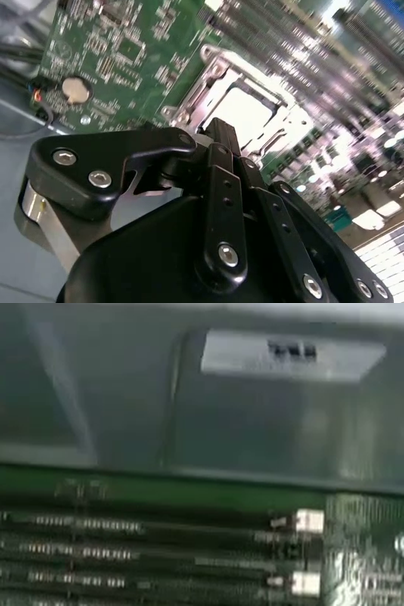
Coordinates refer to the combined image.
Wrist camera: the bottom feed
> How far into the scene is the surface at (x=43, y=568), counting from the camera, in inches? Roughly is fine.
8 inches
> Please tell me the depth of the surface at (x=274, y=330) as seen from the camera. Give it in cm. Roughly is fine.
10 centimetres
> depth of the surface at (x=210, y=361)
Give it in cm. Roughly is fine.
11 centimetres
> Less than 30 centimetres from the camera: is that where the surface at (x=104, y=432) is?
Yes
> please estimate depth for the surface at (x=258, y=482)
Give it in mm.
212 millimetres
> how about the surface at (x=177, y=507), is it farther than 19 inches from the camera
No
